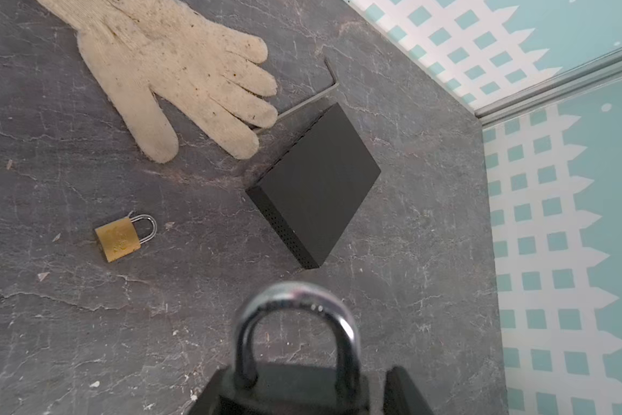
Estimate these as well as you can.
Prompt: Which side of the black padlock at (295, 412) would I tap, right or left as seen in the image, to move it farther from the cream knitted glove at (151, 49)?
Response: left

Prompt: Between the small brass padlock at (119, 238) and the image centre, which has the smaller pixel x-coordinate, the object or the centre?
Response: the object

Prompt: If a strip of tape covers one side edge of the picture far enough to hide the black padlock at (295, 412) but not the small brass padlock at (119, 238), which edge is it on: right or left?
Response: right

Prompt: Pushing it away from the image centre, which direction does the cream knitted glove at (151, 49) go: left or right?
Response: left

